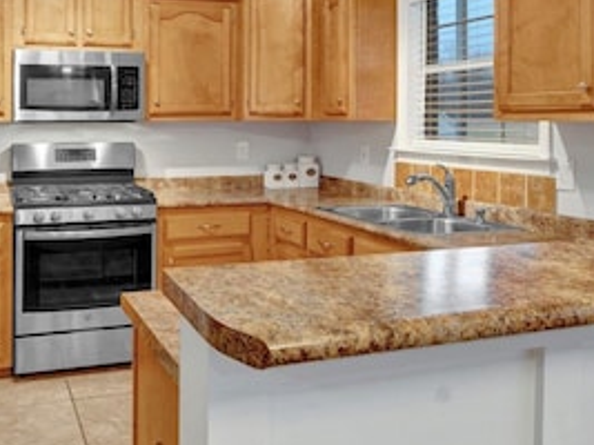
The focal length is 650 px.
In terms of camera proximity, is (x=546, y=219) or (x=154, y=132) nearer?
(x=546, y=219)

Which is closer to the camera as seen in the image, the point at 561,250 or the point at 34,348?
the point at 561,250

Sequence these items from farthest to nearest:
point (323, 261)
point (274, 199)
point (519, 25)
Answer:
point (274, 199), point (519, 25), point (323, 261)

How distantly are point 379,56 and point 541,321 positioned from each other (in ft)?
10.3

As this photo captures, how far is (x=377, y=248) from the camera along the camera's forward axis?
3039 millimetres

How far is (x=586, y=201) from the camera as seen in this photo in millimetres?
2830

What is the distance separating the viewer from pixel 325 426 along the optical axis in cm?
97

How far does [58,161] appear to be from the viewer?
3.97 meters

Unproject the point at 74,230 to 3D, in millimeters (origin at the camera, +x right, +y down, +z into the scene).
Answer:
(-1237, 41, 3486)

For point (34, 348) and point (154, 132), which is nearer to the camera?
point (34, 348)

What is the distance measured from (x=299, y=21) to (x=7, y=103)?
185cm

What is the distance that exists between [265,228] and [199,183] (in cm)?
69

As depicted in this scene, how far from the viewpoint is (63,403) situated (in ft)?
10.5

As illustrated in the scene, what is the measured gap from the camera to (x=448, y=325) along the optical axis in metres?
0.90

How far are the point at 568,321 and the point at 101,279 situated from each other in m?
3.03

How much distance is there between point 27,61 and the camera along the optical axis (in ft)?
11.7

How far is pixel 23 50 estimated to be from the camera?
3558mm

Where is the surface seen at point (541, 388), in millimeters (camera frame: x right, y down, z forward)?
(368, 249, 1129)

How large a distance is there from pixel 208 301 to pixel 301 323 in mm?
143

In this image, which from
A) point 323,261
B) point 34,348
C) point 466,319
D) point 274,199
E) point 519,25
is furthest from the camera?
point 274,199

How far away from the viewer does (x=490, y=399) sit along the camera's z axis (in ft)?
3.62

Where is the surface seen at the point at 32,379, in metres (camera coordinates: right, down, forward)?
(-1.45, 0.85, 3.49)

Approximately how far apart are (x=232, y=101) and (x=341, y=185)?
0.93 metres
